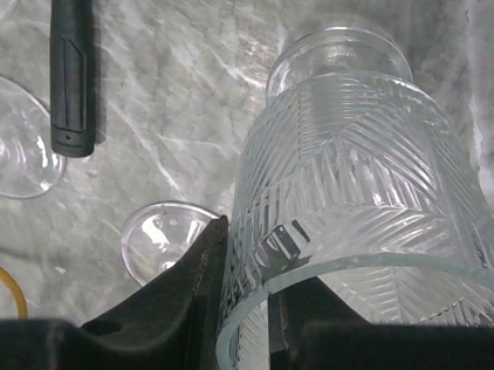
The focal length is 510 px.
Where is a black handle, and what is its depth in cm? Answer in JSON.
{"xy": [73, 19], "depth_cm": 19.5}
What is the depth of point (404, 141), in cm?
12.0
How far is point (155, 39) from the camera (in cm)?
20.5
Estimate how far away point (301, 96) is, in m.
0.142
